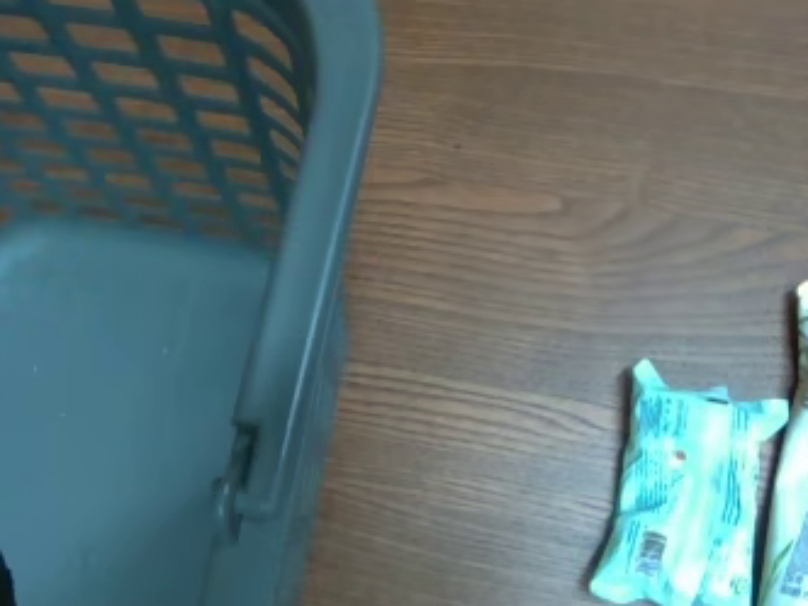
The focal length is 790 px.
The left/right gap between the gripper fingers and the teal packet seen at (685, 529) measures 135 millimetres right.
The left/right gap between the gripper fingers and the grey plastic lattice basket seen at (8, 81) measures 168 millimetres left.
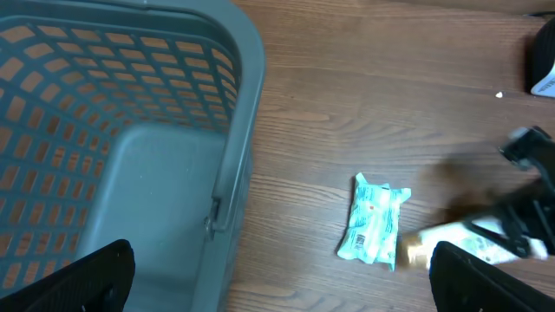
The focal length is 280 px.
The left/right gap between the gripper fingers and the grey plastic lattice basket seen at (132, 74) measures 167 millimetres left.
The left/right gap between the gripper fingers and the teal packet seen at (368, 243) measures 128 millimetres right.
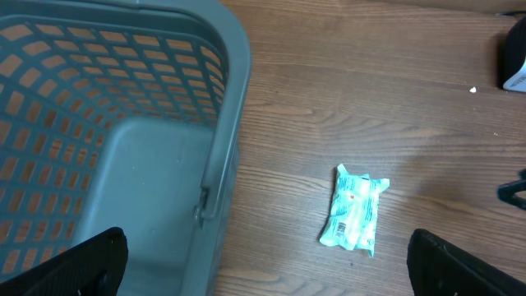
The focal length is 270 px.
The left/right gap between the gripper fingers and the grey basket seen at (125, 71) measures 167 millimetres left.
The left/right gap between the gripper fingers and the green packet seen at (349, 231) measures 128 millimetres right.
